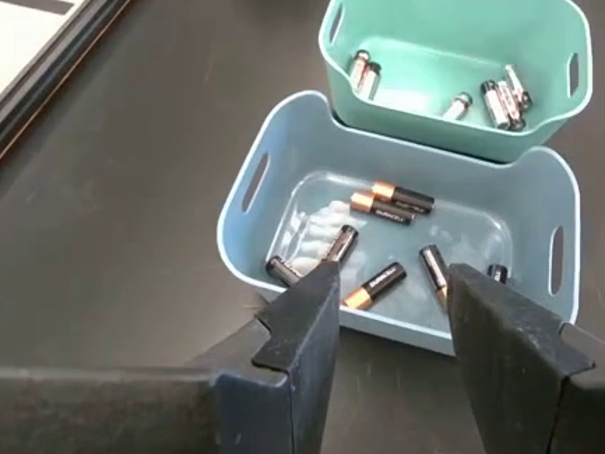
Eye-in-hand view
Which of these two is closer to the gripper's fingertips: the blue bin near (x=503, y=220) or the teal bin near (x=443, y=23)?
the blue bin
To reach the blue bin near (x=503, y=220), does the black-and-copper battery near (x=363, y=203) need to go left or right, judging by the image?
right
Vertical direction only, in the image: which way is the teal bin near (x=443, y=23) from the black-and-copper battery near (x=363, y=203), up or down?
up
